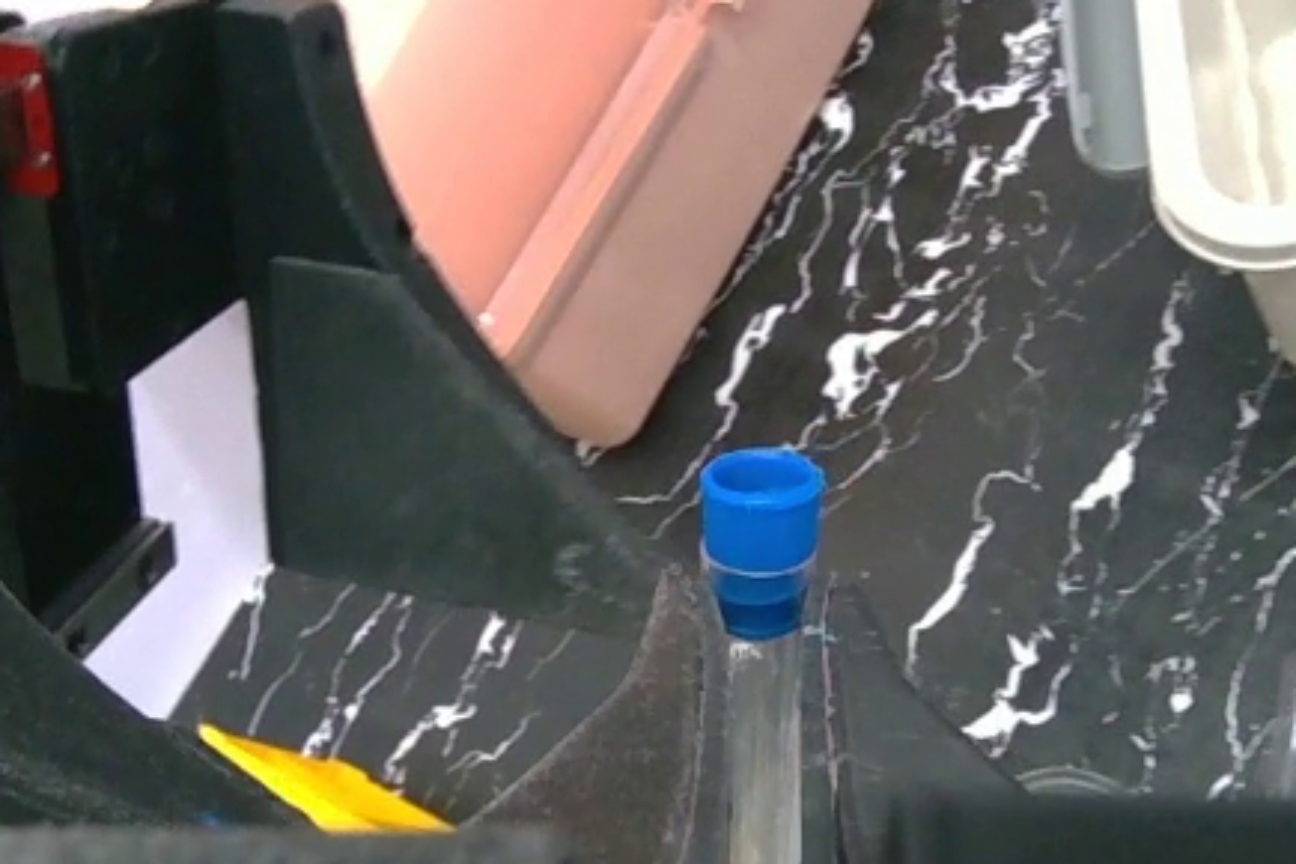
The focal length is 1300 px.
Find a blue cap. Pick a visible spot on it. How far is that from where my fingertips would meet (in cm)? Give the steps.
Where the fingertips would meet: at (726, 598), depth: about 14.9 cm
Blue cap: at (761, 484), depth: about 14.3 cm
Ahead = object depth - fingertip depth = 14.3 - 14.9 = -0.6 cm
Right of the fingertips: about 0.4 cm
Down from the fingertips: about -1.3 cm
Distance = sqrt(ahead^2 + right^2 + down^2) = sqrt((-0.6)^2 + 0.4^2 + (-1.3)^2) = 1.5 cm
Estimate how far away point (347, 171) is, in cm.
20.5
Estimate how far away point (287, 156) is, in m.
0.20
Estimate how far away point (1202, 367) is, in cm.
47.0
